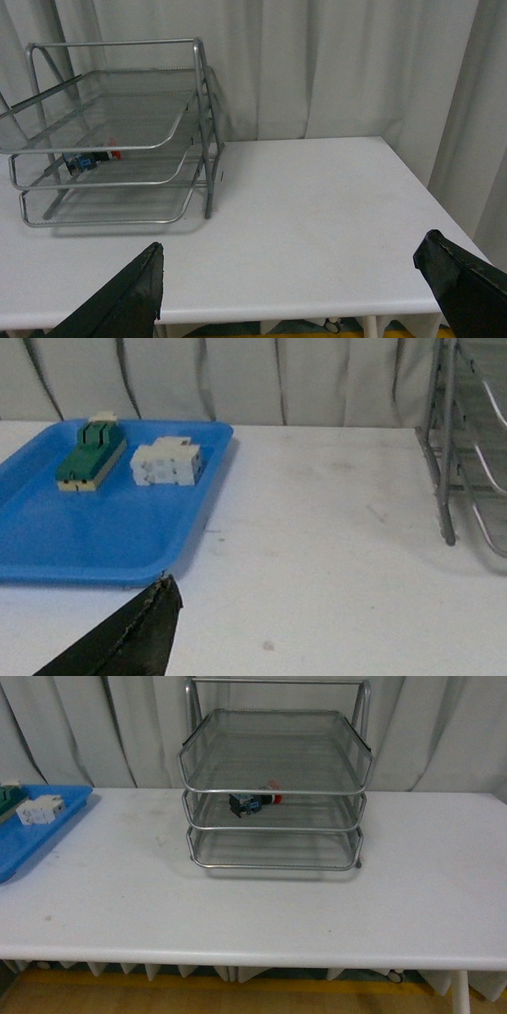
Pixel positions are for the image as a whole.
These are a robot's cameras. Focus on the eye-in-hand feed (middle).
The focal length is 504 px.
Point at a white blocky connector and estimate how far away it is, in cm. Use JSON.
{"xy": [167, 460], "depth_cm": 61.4}
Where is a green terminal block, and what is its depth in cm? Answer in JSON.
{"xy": [90, 452], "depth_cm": 63.6}
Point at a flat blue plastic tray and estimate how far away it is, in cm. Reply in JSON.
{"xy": [17, 534], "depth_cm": 54.2}
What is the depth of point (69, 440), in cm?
71.1
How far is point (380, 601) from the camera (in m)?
0.465
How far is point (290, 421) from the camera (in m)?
0.775
